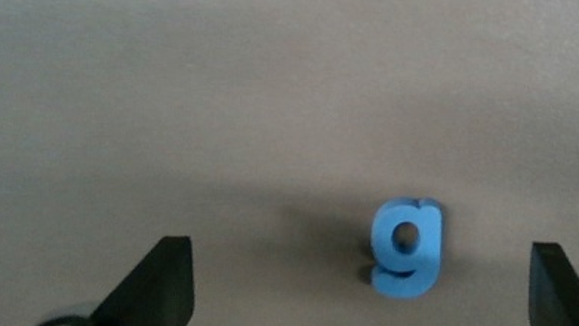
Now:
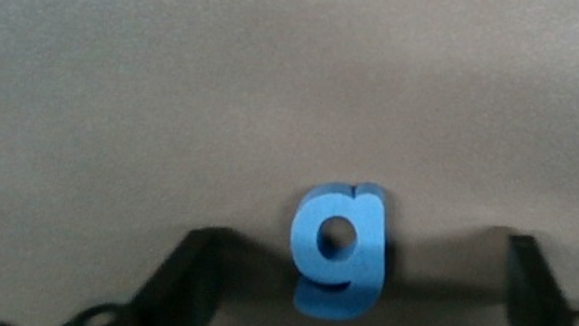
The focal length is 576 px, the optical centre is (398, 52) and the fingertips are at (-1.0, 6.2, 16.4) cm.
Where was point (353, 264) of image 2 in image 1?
[417, 257]
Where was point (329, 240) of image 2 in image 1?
[401, 239]
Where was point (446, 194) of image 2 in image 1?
[485, 207]
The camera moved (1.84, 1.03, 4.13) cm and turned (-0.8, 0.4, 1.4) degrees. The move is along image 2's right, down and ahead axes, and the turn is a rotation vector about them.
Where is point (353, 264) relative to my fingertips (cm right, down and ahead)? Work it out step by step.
Match in image 1: (417, 257)
Lens distortion: small
With the camera's turn undone = (417, 257) rotated by (0.8, -0.4, -1.4) degrees = (418, 247)
Shift in x = 418 - 353 = 65 px
Pixels from centre = 418 - 398 = 20 px
Depth = (focal length * move right - pixels from centre * move ahead) / shift = (576 * 1.84 - 20 * 4.13) / 65 = (1059.84 - 82.6) / 65 = 977.24 / 65 = 15.0 cm
Right of the camera = (x - centre x) * depth / focal length = (353 - 398) * 15.0 / 576 = -1.2 cm
Down from the camera = (y - centre y) * depth / focal length = (264 - 52) * 15.0 / 576 = 5.5 cm
From the fingertips = (right, down, depth) - fingertips = (-1.2, 5.5, 15.0) - (-1.0, 6.2, 16.4) = (-0.2, -0.7, -1.4) cm
Between the fingers? yes
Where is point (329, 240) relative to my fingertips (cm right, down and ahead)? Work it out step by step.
Match in image 1: (401, 239)
Lens distortion: small
With the camera's turn undone = (401, 239) rotated by (0.8, -0.4, -1.4) degrees = (401, 230)
Shift in x = 401 - 329 = 72 px
Pixels from centre = 401 - 398 = 3 px
Depth = (focal length * move right - pixels from centre * move ahead) / shift = (576 * 1.84 - 3 * 4.13) / 72 = (1059.84 - 12.39) / 72 = 1047.45 / 72 = 14.5 cm
Right of the camera = (x - centre x) * depth / focal length = (329 - 398) * 14.5 / 576 = -1.7 cm
Down from the camera = (y - centre y) * depth / focal length = (240 - 52) * 14.5 / 576 = 4.7 cm
From the fingertips = (right, down, depth) - fingertips = (-1.7, 4.7, 14.5) - (-1.0, 6.2, 16.4) = (-0.7, -1.5, -1.9) cm
Between the fingers? maybe
